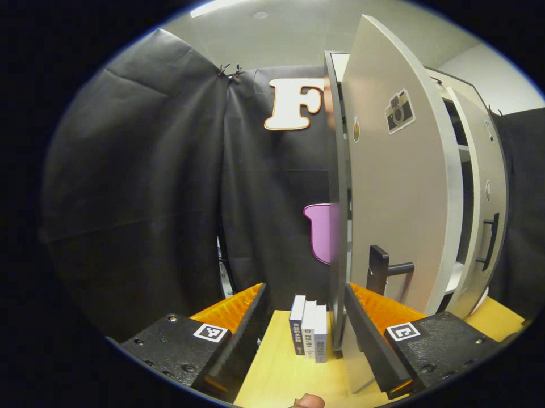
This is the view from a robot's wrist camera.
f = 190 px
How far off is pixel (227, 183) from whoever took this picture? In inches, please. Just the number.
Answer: 26.4
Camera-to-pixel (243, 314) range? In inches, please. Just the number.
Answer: 3.6
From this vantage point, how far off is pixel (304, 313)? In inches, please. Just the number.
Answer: 18.0
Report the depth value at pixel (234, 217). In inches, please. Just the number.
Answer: 26.8
